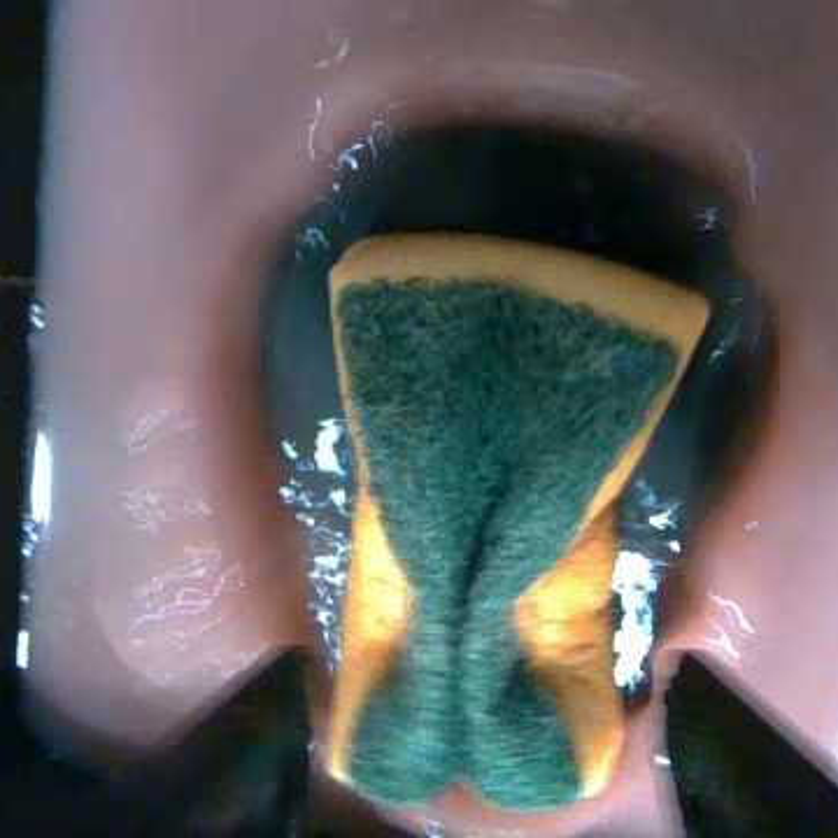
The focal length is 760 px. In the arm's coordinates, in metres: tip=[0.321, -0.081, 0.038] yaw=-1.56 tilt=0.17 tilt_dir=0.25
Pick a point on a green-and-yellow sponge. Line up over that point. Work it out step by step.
Green-and-yellow sponge: at (494, 513)
Where the gripper would land: (485, 636)
Gap right in the picture ≈ 0.001 m
Gap up in the picture ≈ 0.019 m
Picture right, in the arm's axes = (cos(yaw), sin(yaw)) = (cos(-1.56), sin(-1.56)) = (0.011, -1.000)
Picture up, in the arm's axes = (-sin(yaw), cos(yaw)) = (1.000, 0.011)
Move = gap right × picture right + gap up × picture up = 0.001 × (0.011, -1.000) + 0.019 × (1.000, 0.011) = (0.019, -0.001) m
Goal = tip + move = (0.321, -0.081) + (0.019, -0.001) = (0.340, -0.082) m
Distance to move = √(0.019² + (-0.001)²) = 0.019 m
Lined up before moving (within 0.02 m)? 0.019 < 0.02, so yes
